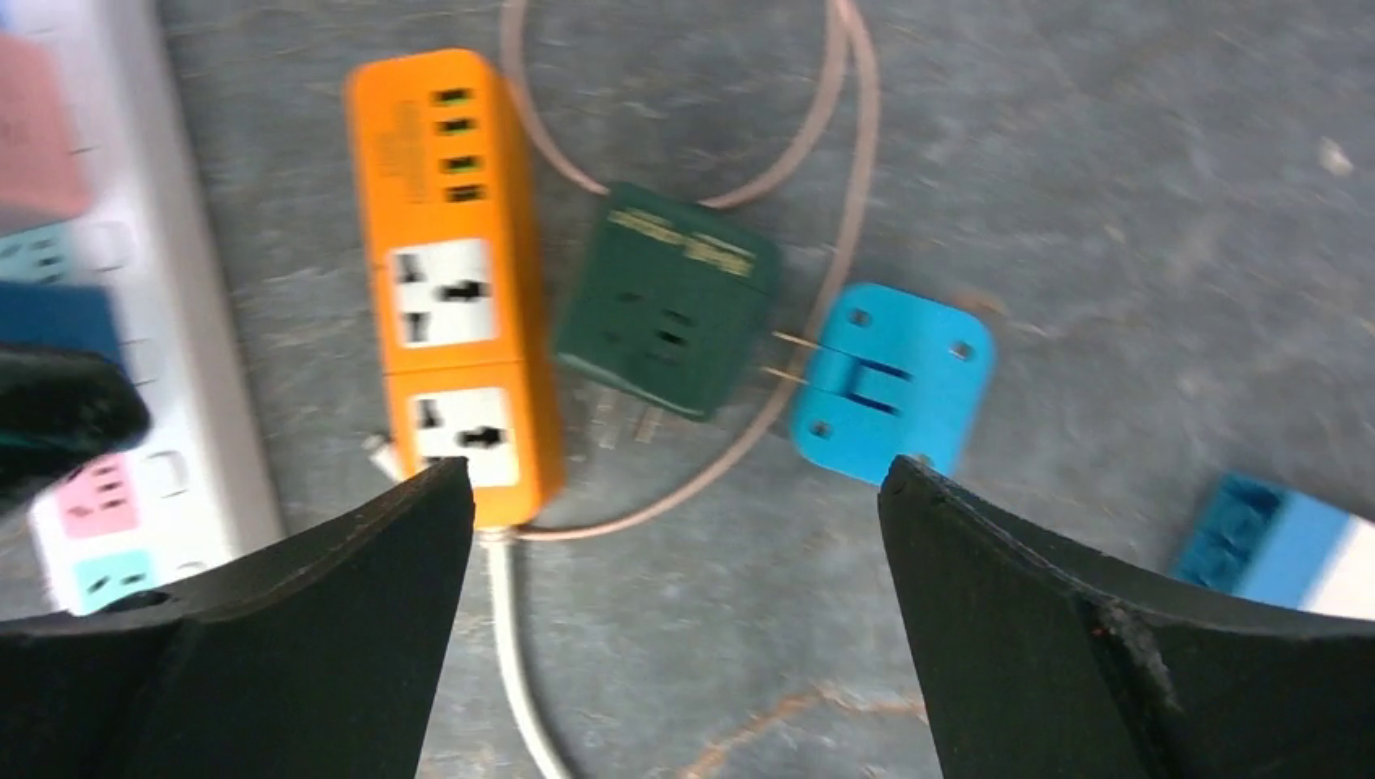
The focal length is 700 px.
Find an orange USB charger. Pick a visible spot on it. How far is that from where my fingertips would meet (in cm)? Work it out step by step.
Where the fingertips would meet: at (676, 471), depth: about 15.0 cm
Orange USB charger: at (446, 210), depth: about 23.1 cm
Forward = object depth - fingertip depth = 23.1 - 15.0 = 8.1 cm
Right of the fingertips: about -7.7 cm
Down from the fingertips: about -7.7 cm
Distance = sqrt(forward^2 + right^2 + down^2) = sqrt(8.1^2 + (-7.7)^2 + (-7.7)^2) = 13.6 cm
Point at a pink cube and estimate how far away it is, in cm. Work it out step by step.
Location: (44, 195)
Opposite edges: (45, 51), (45, 224)
Apparent span = 224 - 51 = 173 px
Physical span: about 6.0 cm
Distance = focal length * physical span / apparent span = 700 * 6.0 / 173 = 24.3 cm
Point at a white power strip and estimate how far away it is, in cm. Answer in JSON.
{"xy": [188, 518], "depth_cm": 25.3}
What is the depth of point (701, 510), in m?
0.264
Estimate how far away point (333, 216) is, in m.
0.268
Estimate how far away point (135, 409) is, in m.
0.094
